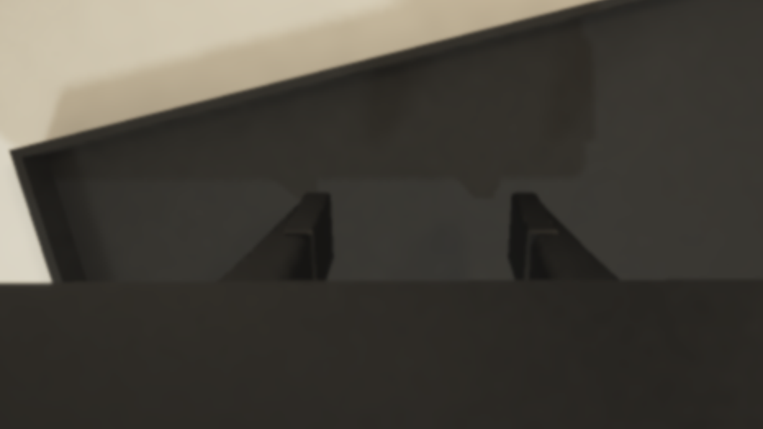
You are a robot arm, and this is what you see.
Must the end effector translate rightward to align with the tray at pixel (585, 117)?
Yes.
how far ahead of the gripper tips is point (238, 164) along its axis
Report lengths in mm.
22
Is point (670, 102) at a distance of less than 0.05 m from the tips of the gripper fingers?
No.
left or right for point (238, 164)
left
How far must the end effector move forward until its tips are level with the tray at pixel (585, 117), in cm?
2.6
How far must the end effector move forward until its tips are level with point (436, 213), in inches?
0.8
